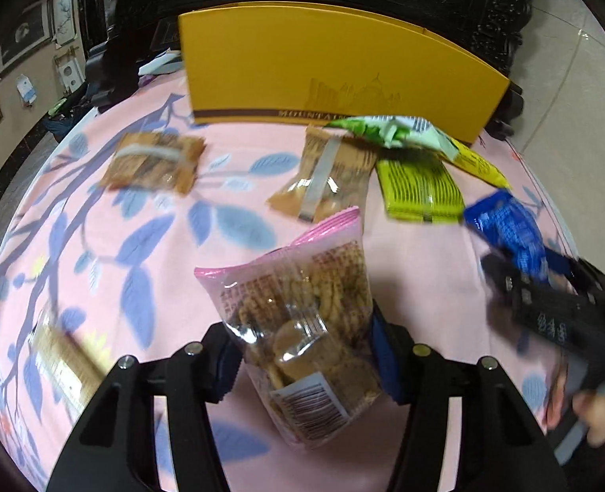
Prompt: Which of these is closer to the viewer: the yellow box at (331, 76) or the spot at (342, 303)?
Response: spot at (342, 303)

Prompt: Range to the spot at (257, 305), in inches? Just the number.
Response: 3.2

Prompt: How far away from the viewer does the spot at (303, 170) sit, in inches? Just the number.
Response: 6.3

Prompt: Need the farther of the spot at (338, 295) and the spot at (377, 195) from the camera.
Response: spot at (377, 195)

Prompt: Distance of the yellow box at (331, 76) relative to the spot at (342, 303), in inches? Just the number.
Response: 7.4

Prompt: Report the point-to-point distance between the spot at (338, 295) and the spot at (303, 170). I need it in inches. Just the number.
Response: 4.1

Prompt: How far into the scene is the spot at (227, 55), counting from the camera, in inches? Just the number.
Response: 5.9

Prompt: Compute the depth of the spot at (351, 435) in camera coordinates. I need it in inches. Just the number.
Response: 3.7

